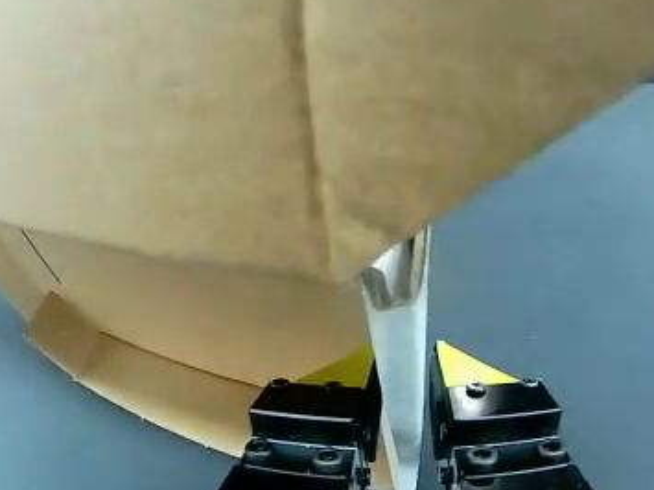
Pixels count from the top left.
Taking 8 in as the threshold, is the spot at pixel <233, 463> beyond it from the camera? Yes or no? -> no
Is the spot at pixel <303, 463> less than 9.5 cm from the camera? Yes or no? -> yes
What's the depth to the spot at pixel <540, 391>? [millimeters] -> about 75 mm
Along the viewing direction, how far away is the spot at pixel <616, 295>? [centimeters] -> about 16.8 cm
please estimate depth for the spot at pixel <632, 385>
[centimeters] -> about 13.0 cm
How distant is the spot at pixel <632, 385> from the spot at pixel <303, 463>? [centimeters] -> about 15.7 cm
